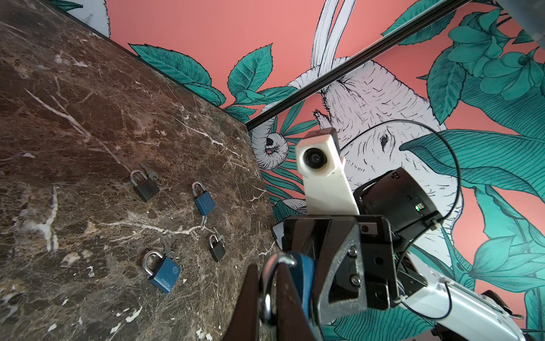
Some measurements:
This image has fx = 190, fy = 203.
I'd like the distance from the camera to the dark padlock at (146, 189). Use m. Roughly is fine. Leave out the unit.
0.32

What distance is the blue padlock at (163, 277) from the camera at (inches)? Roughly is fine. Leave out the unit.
11

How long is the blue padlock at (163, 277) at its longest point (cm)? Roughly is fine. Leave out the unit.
6

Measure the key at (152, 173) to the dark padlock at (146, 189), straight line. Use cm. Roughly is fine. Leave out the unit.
4

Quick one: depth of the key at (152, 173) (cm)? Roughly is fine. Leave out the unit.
35

